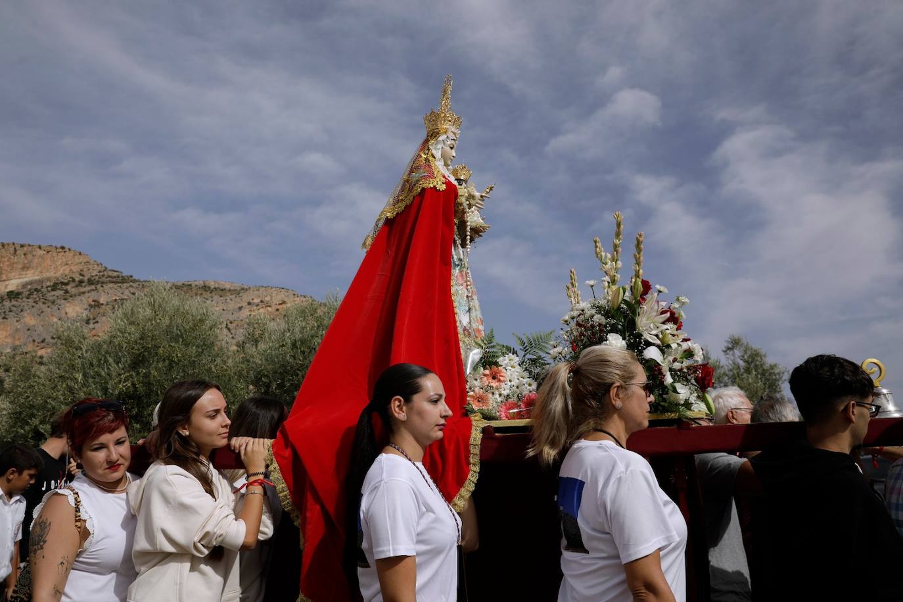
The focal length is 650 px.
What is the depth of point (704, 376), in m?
3.498
